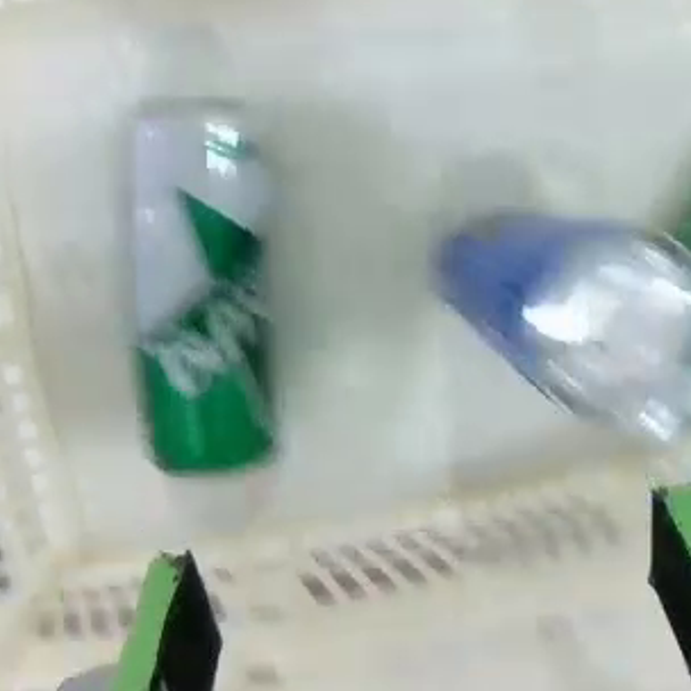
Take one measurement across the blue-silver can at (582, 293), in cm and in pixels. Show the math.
Real size ≈ 4.8 cm
Endpoints: (539, 385), (617, 220)
Apparent size = √((617 - 539)² + (385 - 220)²) = 183 px
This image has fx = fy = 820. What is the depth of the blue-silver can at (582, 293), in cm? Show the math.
Depth = focal length × real size / apparent size = 820 × 4.8 / 183 = 21.5 cm
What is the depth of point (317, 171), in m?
0.319
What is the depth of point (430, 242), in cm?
32.9
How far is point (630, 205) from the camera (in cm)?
33.4
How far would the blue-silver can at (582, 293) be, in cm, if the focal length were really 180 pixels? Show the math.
Depth = focal length × real size / apparent size = 180 × 4.8 / 183 = 4.7 cm
